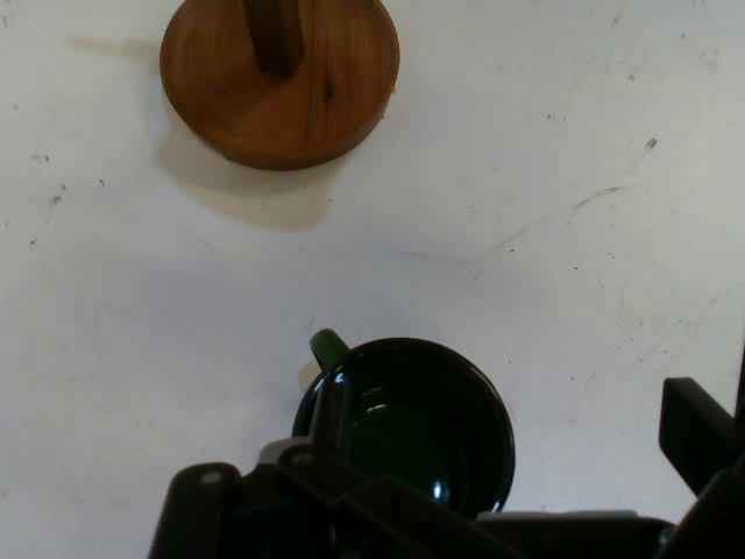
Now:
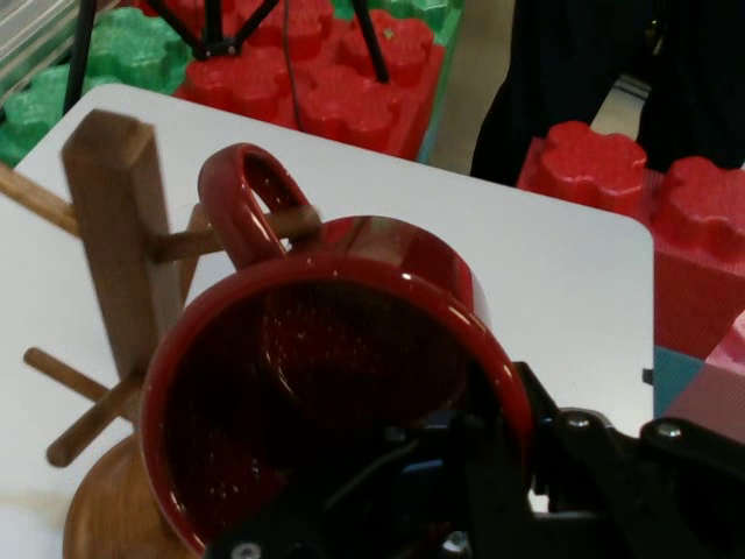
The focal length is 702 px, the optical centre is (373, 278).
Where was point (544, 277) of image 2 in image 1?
out of view
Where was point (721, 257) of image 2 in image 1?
out of view
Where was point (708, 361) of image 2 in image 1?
out of view
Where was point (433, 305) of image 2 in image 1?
moved
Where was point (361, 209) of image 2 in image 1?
out of view
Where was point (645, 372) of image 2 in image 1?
out of view
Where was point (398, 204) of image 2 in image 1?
out of view
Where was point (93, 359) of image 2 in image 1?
out of view
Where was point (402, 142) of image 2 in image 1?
out of view
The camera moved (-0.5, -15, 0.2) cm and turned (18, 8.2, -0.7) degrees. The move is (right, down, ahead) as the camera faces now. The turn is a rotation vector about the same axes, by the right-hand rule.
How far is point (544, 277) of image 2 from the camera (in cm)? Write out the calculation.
Match in image 1: out of view, so can't triangulate
Estimated depth ≈ 63.9 cm
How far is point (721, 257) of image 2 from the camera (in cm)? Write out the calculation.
Match in image 1: out of view, so can't triangulate
Estimated depth ≈ 81.2 cm
